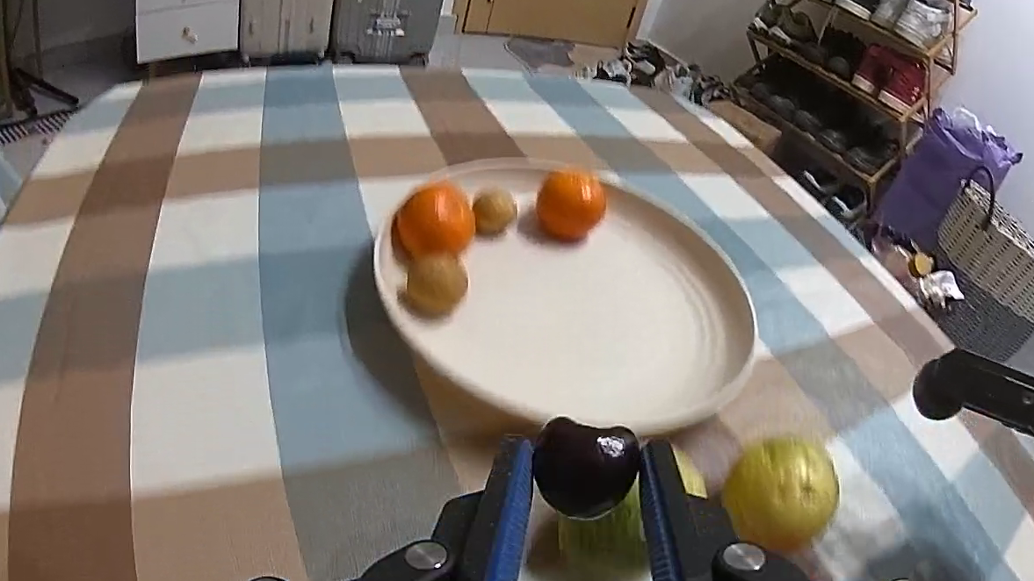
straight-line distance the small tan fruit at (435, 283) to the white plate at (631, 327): 12 cm
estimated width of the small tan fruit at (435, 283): 3 cm
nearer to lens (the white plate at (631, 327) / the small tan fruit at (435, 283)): The small tan fruit
